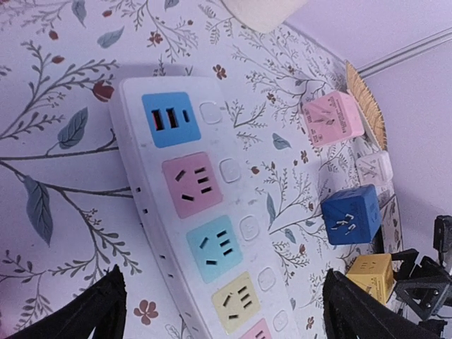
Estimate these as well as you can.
Q: I'm aiming for the yellow cube @ (x=371, y=272): left or right from here?
A: right
Q: Left/right offset of the blue cube @ (x=352, y=217) with respect to the end effector? Use centimeters.
A: 14.9 right
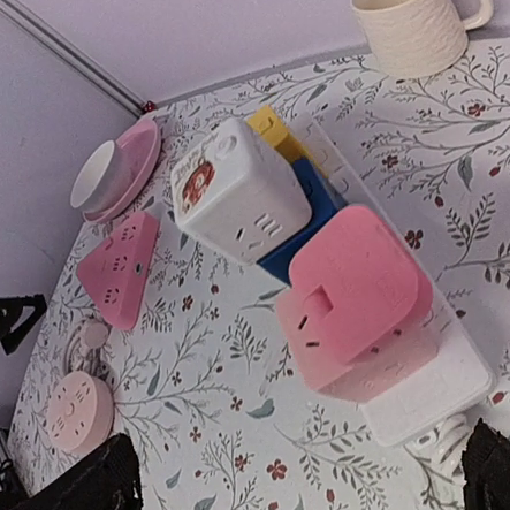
Q: I'm aiming for the larger white cube: left or right from here?
A: left
Q: Left/right offset of the pink plug @ (x=357, y=304) with respect to the end effector? Use centimeters.
A: 2.5 right
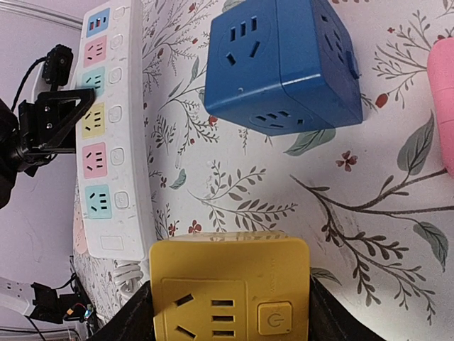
Q: I'm aiming for the blue cube @ (x=282, y=74): left or right from here?
A: right
